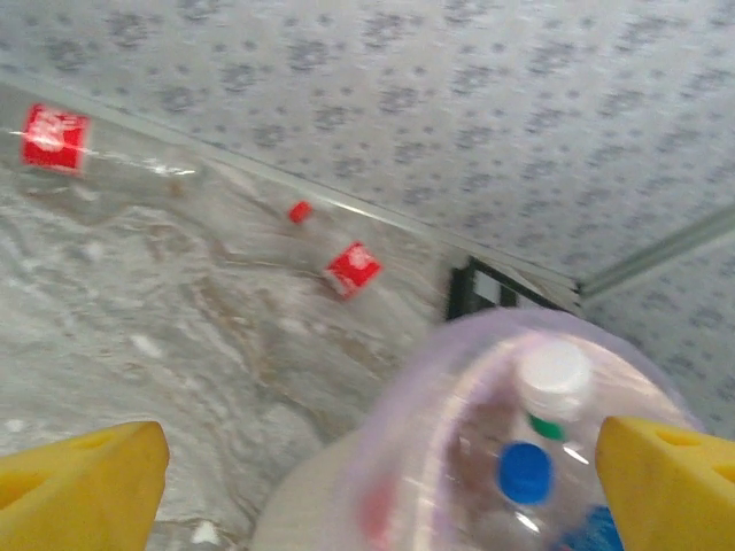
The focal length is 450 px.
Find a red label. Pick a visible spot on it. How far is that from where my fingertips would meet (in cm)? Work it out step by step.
Where the fingertips would meet: at (379, 445), depth ≈ 9.3 cm
Red label: at (54, 132), depth ≈ 41.8 cm
Ahead = object depth - fingertip depth = 41.8 - 9.3 = 32.5 cm
Right of the fingertips ≈ -30.0 cm
Down from the fingertips ≈ -17.0 cm
Distance = sqrt(ahead^2 + right^2 + down^2) = sqrt(32.5^2 + (-30.0)^2 + (-17.0)^2) = 47.4 cm
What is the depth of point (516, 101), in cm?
53.5
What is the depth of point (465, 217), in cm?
72.4
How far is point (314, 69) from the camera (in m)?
0.502
